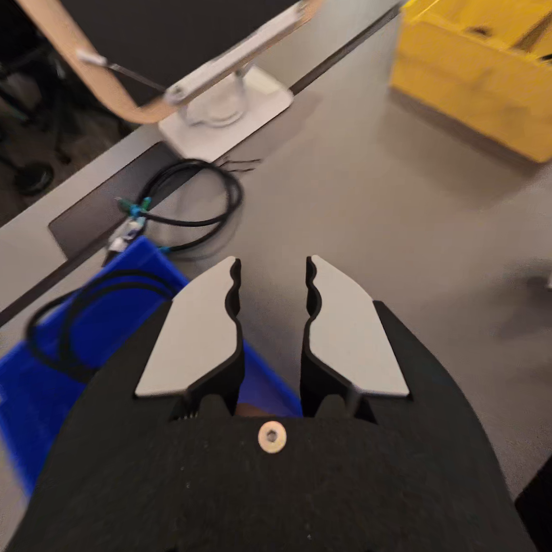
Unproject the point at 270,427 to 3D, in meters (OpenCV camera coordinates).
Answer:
(-0.001, 0.033, 0.051)

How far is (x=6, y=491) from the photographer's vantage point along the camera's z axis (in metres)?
0.288

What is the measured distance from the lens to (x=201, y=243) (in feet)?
1.179

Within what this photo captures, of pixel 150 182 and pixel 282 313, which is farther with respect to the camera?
pixel 150 182

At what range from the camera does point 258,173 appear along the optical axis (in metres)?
0.387

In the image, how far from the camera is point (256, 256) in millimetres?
344

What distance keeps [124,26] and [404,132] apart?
392 millimetres

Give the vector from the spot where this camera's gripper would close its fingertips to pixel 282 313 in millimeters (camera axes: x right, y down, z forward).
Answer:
(10, 61, 171)

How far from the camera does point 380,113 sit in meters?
0.396

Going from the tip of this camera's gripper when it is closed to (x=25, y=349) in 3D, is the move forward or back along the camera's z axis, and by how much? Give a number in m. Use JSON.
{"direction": "forward", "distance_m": 0.095}

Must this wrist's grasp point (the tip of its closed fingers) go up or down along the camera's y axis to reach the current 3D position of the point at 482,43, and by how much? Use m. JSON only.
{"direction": "up", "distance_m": 0.275}

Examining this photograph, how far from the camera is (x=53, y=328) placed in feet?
0.806

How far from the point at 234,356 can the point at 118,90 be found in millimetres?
335

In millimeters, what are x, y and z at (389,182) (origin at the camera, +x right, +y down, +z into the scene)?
(174, -143, 355)

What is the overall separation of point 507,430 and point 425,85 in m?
0.483

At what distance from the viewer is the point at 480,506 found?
4.3cm

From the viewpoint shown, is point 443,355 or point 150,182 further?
point 150,182

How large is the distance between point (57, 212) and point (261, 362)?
0.465 m

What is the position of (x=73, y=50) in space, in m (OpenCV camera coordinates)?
(-0.199, -0.221, 0.228)

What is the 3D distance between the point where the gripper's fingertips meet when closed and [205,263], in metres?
0.232

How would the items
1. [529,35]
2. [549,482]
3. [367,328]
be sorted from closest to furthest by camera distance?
[367,328] → [549,482] → [529,35]

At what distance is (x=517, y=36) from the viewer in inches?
15.17

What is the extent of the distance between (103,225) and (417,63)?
0.561 meters

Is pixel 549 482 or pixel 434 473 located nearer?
pixel 434 473

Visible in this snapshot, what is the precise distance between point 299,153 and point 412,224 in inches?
8.37

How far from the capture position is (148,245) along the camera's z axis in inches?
10.19

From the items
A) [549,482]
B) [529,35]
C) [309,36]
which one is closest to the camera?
[549,482]
